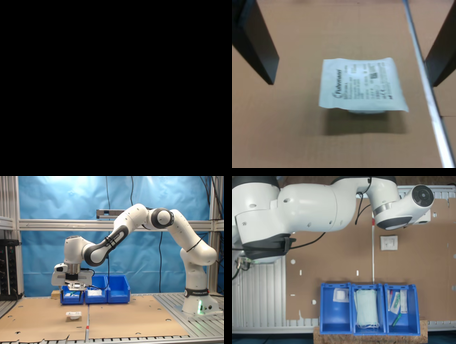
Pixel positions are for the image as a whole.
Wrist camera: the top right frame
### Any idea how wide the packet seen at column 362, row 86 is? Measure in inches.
The width of the packet seen at column 362, row 86 is 3.4 in.

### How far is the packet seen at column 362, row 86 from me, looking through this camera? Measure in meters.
Measured from the camera, the packet seen at column 362, row 86 is 0.232 m away.

